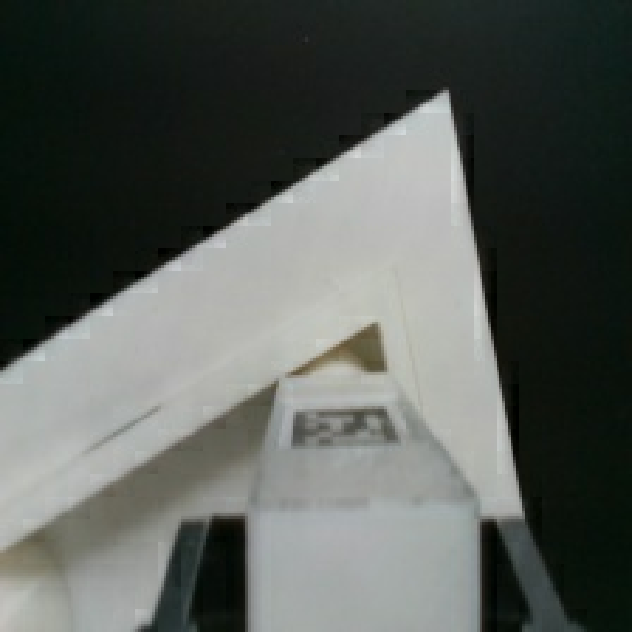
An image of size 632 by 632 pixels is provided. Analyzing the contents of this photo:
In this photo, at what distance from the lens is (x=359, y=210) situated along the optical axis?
0.119m

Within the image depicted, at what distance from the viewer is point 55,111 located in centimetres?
15.3

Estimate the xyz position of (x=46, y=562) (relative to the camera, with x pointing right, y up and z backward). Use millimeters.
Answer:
(-91, -47, -148)

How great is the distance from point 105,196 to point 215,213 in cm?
3.8

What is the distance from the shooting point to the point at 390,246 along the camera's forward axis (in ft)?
0.391

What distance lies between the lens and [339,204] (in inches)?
4.70

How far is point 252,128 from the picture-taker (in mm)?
148

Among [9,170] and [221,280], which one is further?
[9,170]

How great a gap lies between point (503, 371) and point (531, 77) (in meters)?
0.053

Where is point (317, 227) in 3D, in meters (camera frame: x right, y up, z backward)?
(-0.001, 0.013, -0.120)

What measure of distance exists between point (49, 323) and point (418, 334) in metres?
0.128

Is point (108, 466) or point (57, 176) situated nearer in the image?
point (108, 466)

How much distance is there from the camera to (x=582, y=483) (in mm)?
147

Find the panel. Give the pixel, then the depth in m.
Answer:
(283, 283), 0.122 m

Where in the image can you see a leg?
(351,481)

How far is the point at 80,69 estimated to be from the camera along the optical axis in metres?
0.151

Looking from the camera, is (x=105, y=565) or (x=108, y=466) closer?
(x=108, y=466)

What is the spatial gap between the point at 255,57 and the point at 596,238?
0.114 meters

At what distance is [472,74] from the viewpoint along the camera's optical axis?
14.1 cm
